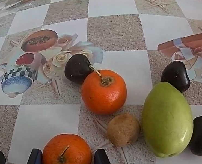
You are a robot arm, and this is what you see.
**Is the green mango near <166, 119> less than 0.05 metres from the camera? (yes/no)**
no

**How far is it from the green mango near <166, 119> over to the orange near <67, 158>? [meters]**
0.069 metres

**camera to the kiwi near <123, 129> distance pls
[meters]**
0.112 metres

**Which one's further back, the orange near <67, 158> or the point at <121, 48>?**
the point at <121, 48>

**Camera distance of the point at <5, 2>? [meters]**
0.323 metres

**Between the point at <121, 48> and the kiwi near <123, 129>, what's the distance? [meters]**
0.096 metres

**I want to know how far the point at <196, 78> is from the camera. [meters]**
0.149 metres

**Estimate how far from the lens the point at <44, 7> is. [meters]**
0.252 metres

